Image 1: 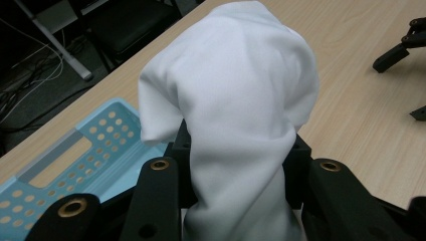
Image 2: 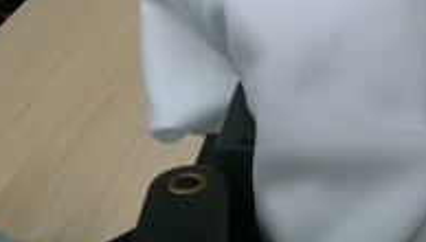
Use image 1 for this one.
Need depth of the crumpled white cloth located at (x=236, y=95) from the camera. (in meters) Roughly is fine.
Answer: 0.07 metres
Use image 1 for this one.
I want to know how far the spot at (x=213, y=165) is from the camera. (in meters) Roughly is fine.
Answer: 0.07 metres
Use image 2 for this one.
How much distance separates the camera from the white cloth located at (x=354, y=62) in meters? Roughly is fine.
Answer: 0.06 metres
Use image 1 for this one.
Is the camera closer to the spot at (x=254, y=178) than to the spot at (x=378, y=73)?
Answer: yep
